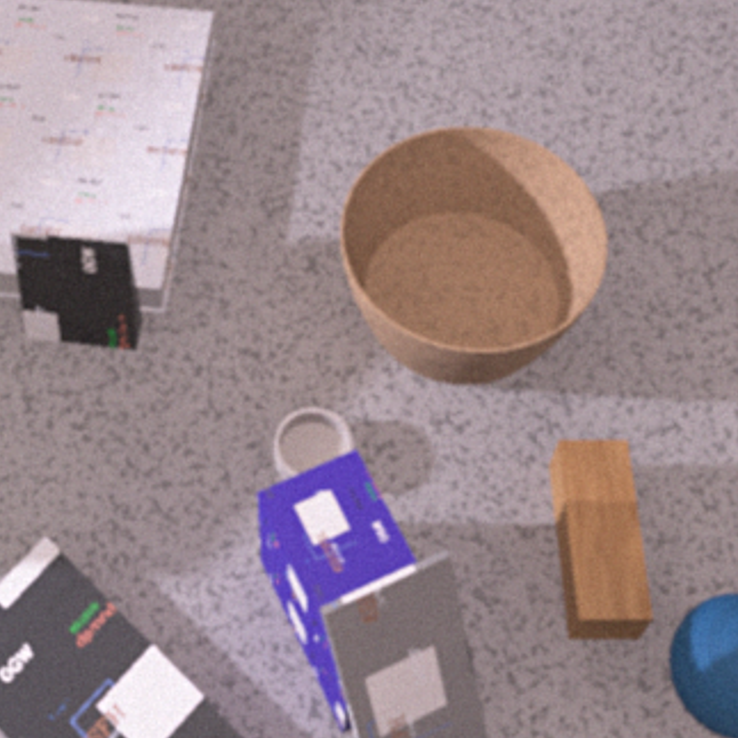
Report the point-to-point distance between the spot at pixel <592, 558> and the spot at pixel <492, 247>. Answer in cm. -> 19
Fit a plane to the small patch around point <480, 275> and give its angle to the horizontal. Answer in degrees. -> 0
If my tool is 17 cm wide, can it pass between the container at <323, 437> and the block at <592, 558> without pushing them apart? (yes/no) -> No.
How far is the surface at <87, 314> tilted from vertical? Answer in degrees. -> 13
